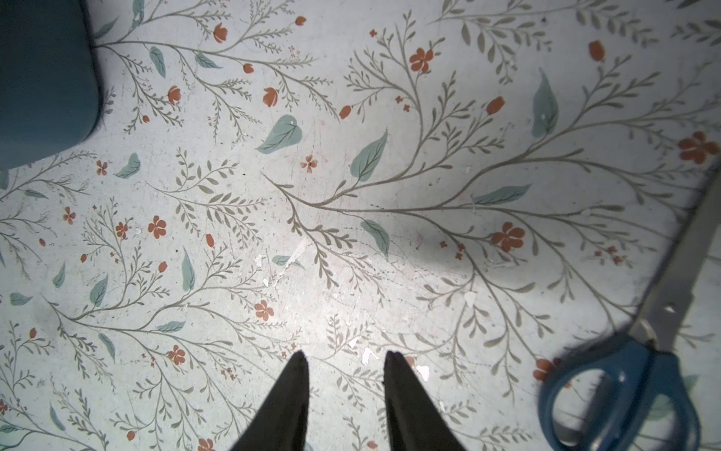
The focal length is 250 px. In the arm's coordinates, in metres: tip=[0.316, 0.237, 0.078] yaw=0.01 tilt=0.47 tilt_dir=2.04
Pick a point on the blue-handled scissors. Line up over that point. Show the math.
Blue-handled scissors: pixel (637, 360)
Going straight down, the gripper lands at: (375, 300)
Error right in the picture ≈ 0.133 m
Error up in the picture ≈ -0.014 m
Picture right, in the arm's axes = (cos(yaw), sin(yaw)) = (cos(0.01), sin(0.01)) = (1.000, 0.010)
Picture up, in the arm's axes = (-sin(yaw), cos(yaw)) = (-0.010, 1.000)
Move = error right * picture right + error up * picture up = 0.133 * (1.000, 0.010) + (-0.014) * (-0.010, 1.000) = (0.133, -0.013) m
Goal = tip + move = (0.316, 0.237) + (0.133, -0.013) = (0.449, 0.224) m
Length of the move = sqrt(0.133^2 + (-0.013)^2) = 0.134 m
Lined up before moving (within 0.02 m)? 0.134 >= 0.02, so no
